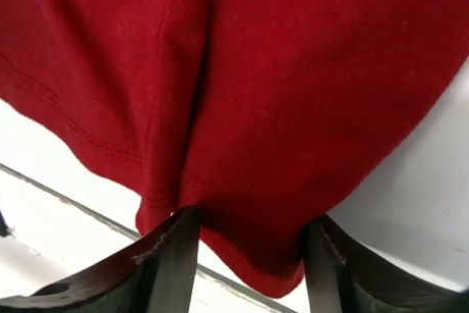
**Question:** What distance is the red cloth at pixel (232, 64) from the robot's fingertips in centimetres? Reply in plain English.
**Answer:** Roughly 5.6 cm.

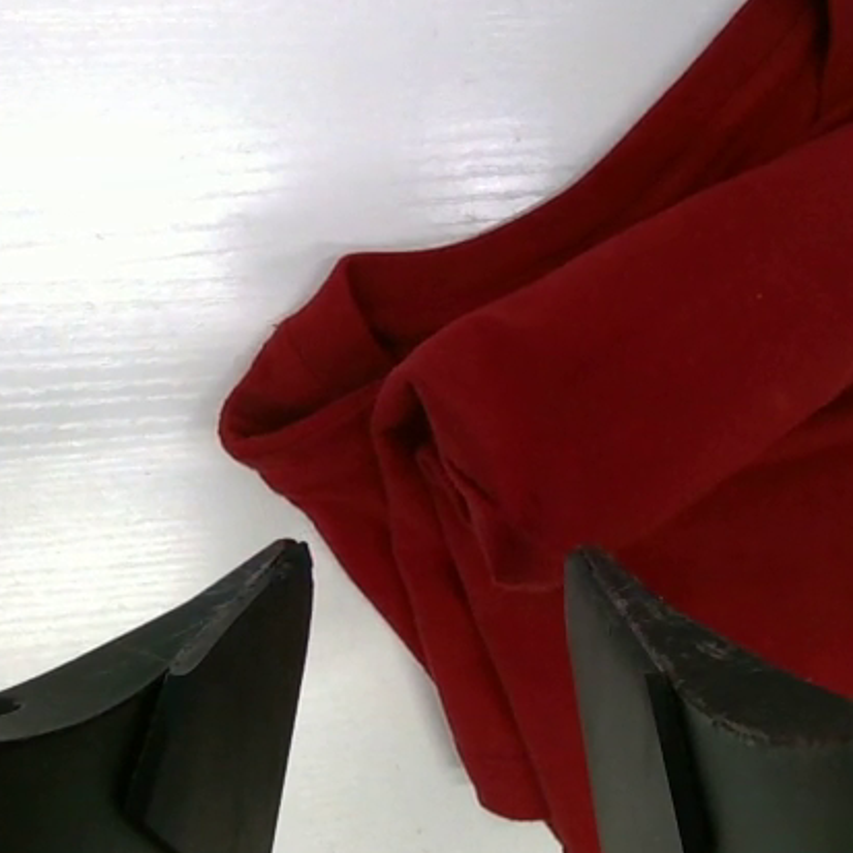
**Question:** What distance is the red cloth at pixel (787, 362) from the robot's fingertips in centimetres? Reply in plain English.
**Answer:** Roughly 9.6 cm.

